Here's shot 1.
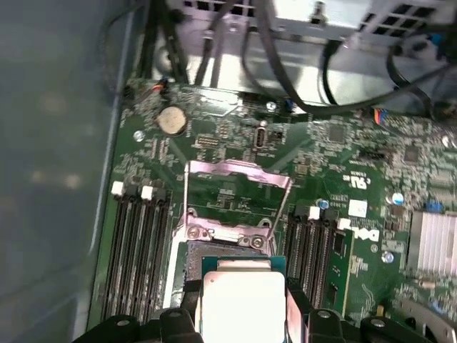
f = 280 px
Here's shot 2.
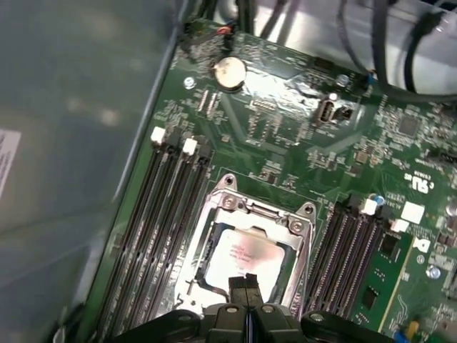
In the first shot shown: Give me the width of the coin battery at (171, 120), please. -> That'd be about 2.1 cm.
